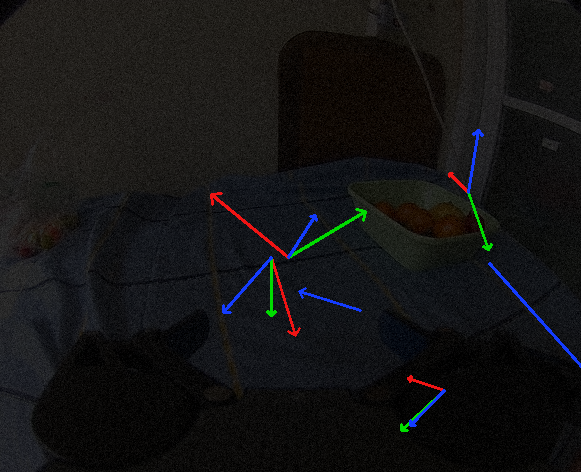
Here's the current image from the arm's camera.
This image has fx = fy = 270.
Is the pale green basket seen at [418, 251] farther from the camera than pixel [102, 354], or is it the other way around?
pale green basket seen at [418, 251]
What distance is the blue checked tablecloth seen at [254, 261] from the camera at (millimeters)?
287
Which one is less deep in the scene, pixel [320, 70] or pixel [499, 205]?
pixel [320, 70]
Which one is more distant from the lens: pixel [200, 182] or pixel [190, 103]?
pixel [200, 182]
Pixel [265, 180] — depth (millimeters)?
434
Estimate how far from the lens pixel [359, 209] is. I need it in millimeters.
336
